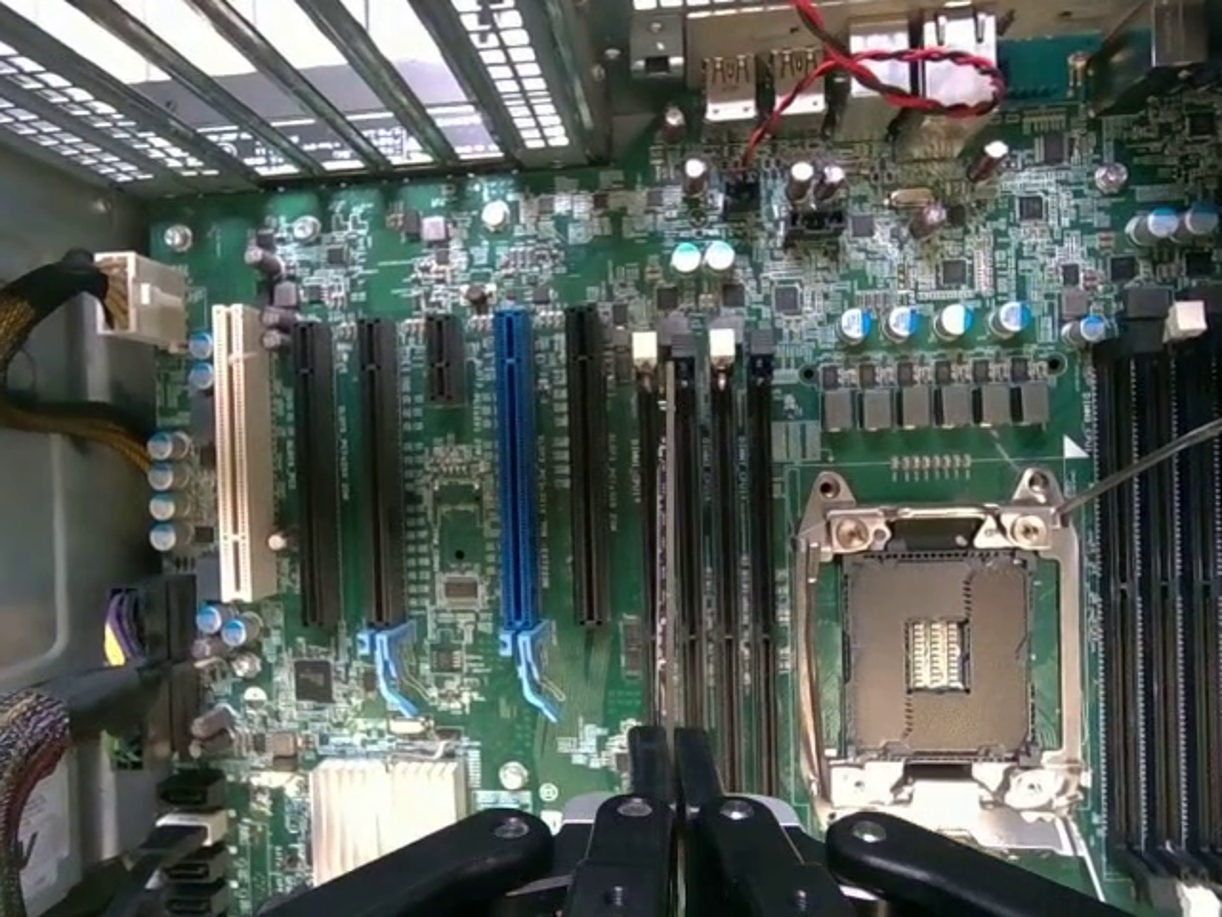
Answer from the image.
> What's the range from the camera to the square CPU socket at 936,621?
I'd say 209 millimetres.
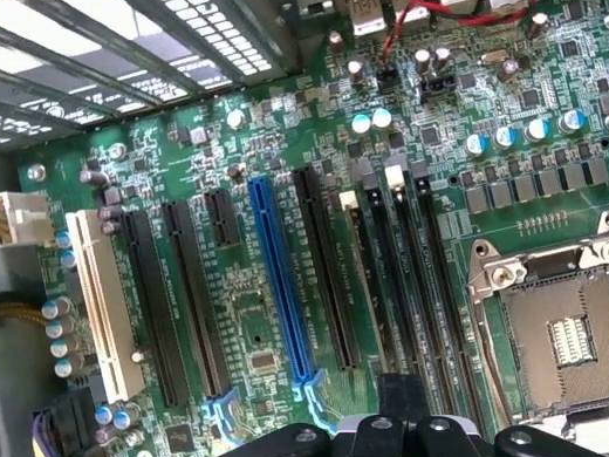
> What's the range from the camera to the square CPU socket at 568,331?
I'd say 199 millimetres.
